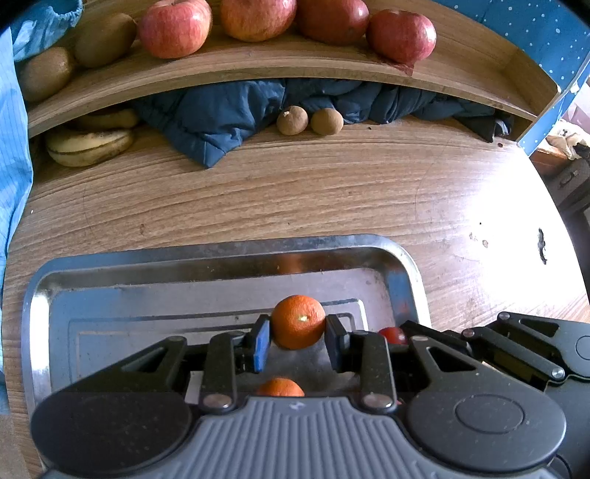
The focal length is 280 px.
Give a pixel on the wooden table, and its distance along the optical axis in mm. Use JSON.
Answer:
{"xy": [295, 195], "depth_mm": 210}

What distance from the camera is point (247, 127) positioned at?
21.3cm

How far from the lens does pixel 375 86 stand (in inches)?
8.82

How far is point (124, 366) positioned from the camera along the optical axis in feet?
0.218

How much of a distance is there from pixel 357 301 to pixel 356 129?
0.173 m

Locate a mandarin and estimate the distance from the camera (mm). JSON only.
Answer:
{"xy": [299, 321], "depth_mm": 141}

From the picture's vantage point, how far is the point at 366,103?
236mm

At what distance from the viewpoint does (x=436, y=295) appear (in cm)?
19.5

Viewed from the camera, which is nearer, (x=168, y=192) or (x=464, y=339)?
(x=464, y=339)

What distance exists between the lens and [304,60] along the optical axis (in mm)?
182

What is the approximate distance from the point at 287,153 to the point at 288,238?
9.0 cm

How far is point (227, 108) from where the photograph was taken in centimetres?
19.1

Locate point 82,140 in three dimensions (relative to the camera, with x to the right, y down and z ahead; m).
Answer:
(-0.192, -0.102, 0.171)

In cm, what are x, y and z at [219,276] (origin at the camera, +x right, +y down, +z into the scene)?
(-5.0, 1.5, 17.3)

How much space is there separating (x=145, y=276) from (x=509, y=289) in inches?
12.31

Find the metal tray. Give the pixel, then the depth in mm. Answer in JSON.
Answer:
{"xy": [229, 254], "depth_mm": 167}

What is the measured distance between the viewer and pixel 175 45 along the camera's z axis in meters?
0.143

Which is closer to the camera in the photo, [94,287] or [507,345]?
[507,345]

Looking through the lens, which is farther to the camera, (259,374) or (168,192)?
(168,192)

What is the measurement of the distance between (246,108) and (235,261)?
128 mm
